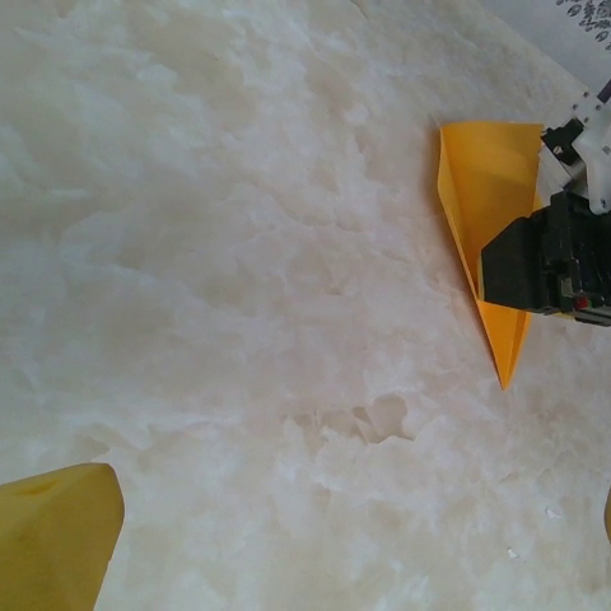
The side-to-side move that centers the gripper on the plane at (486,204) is 0.089 m to the right.
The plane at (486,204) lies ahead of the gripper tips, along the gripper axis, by 0.292 m.
